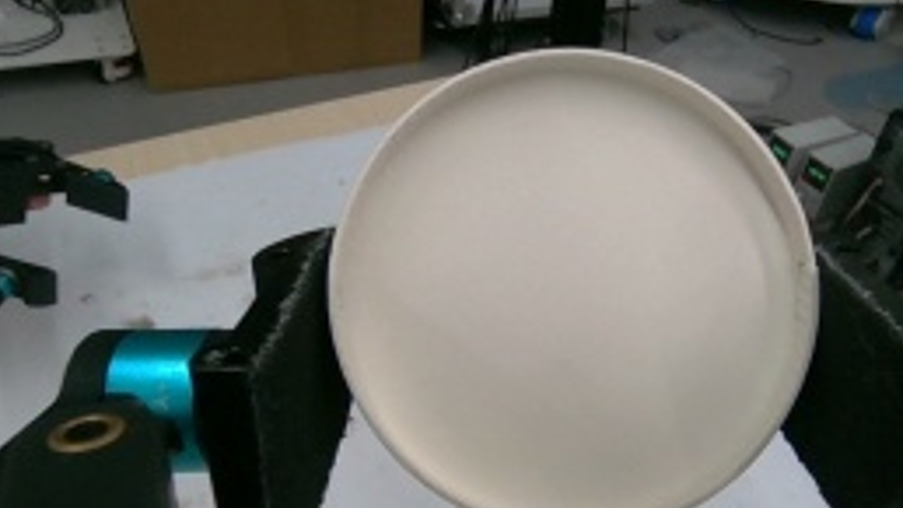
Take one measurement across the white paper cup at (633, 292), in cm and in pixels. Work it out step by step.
Physical size ~ 5.9 cm
Edges: (330, 292), (817, 292)
Apparent size = 817 - 330 = 487 px
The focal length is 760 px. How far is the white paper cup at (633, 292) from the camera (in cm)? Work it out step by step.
Distance = focal length * physical size / apparent size = 760 * 5.9 / 487 = 9.2 cm
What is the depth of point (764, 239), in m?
0.10
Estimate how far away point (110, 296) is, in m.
0.51
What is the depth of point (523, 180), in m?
0.10
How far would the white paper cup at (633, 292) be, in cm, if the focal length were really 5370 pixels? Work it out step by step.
Distance = focal length * physical size / apparent size = 5370 * 5.9 / 487 = 65.1 cm
